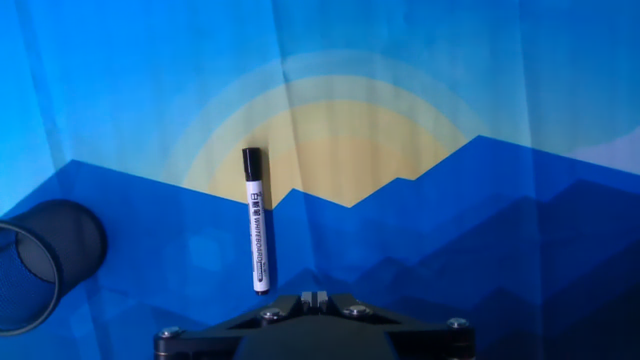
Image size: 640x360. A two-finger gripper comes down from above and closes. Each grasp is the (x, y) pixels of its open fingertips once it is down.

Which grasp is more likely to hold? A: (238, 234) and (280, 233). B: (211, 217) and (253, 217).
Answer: A

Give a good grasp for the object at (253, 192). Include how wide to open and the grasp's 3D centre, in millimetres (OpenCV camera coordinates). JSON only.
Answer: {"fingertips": [[238, 223], [276, 220]], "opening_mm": 36, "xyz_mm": [-63, 44, 437]}

